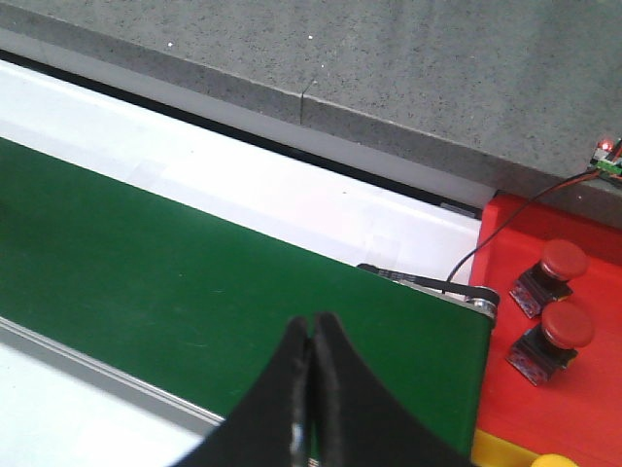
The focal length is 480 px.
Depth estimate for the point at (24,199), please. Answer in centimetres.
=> 41.4 cm.
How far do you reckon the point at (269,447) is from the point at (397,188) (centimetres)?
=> 50.0 cm.
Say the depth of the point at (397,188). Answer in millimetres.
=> 548 mm.
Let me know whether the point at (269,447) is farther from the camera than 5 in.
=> No.
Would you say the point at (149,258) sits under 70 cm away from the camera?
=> Yes.
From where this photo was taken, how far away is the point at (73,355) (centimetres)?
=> 33.6 cm.
